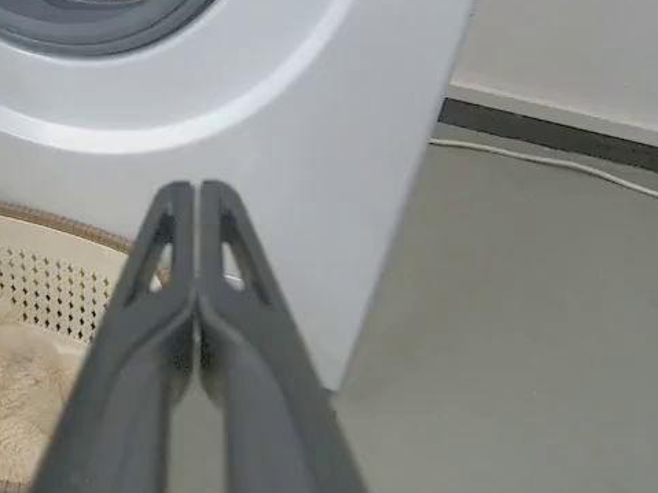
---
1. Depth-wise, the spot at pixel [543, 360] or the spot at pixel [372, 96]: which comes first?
Closer: the spot at pixel [372, 96]
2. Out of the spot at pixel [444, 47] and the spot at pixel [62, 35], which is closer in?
The spot at pixel [444, 47] is closest.
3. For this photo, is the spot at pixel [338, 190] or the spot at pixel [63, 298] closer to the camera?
That would be the spot at pixel [338, 190].
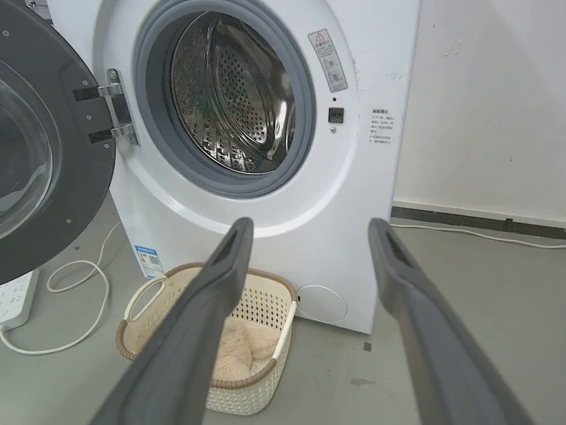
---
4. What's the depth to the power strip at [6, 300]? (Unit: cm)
78 centimeters from the camera.
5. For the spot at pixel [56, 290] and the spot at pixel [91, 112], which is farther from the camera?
I'd go with the spot at pixel [56, 290].
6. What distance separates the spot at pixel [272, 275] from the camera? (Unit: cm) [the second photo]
Approximately 61 centimeters.
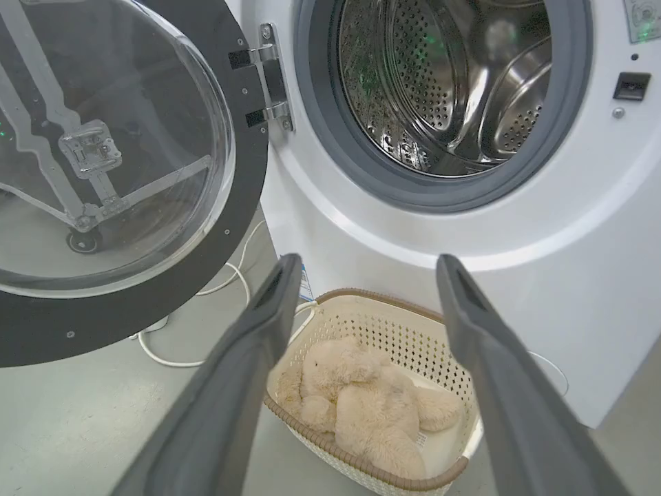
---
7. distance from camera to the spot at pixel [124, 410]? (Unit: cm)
Depth: 65 centimeters.
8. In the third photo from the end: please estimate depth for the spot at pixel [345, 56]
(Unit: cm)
The camera is 42 centimeters from the spot at pixel [345, 56].
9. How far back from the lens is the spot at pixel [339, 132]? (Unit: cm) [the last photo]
That's 49 centimeters.
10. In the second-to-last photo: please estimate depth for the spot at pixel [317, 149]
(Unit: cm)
46 centimeters, roughly.
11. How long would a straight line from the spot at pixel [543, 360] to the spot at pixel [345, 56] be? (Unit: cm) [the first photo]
I'd say 49 centimeters.
